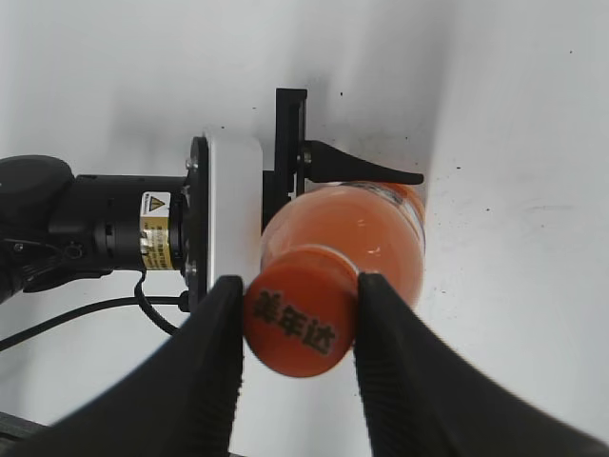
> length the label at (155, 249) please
roughly 0.044 m
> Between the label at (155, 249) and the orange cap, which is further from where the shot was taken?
the label
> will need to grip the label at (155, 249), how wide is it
roughly 0.015 m
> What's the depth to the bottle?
roughly 0.152 m
